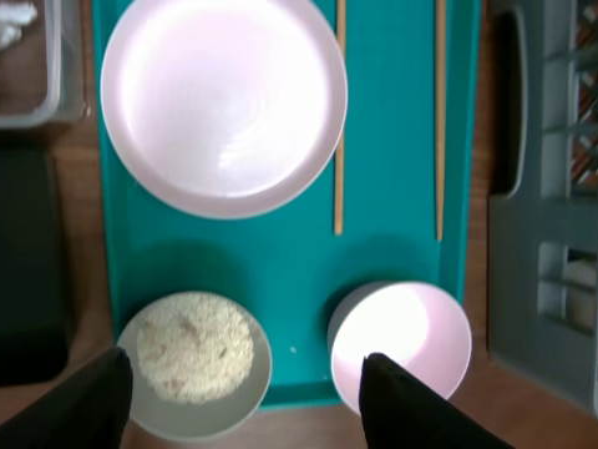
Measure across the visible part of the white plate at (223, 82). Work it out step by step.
Physical span ~ 18.3 cm
Edges: (102, 109), (345, 109)
Span in the image = 345 - 102 = 243 px
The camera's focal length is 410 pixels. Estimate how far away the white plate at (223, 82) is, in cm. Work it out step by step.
Depth = focal length * physical span / span in the image = 410 * 18.3 / 243 = 30.9 cm
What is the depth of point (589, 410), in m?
0.297
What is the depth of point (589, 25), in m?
0.277
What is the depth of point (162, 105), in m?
0.314
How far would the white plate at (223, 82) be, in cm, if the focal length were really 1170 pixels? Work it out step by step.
Depth = focal length * physical span / span in the image = 1170 * 18.3 / 243 = 88.1 cm
